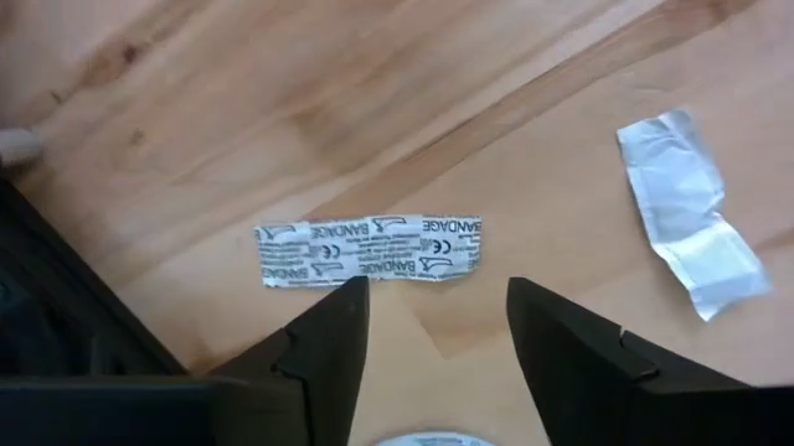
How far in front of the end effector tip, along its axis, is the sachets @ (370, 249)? Around 0.05 m to go.
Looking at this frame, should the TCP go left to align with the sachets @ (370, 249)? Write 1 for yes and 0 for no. 1
